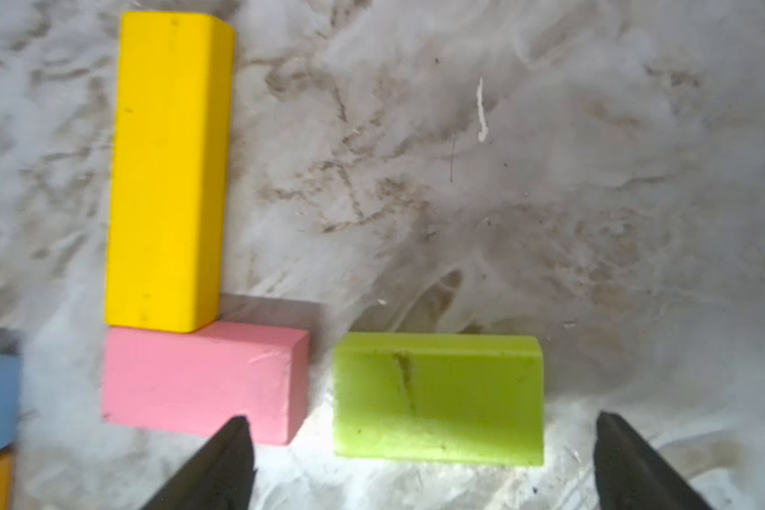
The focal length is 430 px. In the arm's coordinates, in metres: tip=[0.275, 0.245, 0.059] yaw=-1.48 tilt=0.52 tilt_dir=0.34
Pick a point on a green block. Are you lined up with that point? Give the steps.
Green block: at (436, 395)
Going straight down, the gripper lands at: (442, 390)
Error right in the picture ≈ -0.001 m
Error up in the picture ≈ -0.002 m
Picture right, in the arm's axes = (cos(yaw), sin(yaw)) = (cos(-1.48), sin(-1.48)) = (0.091, -0.996)
Picture up, in the arm's axes = (-sin(yaw), cos(yaw)) = (0.996, 0.091)
Move = error right · picture right + error up · picture up = -0.001 · (0.091, -0.996) + (-0.002) · (0.996, 0.091) = (-0.002, 0.001) m
Target = tip + move = (0.275, 0.245) + (-0.002, 0.001) = (0.273, 0.246) m
Distance to move = √((-0.002)² + 0.001²) = 0.002 m
Lined up (within 0.02 m)? 0.002 < 0.02, so yes
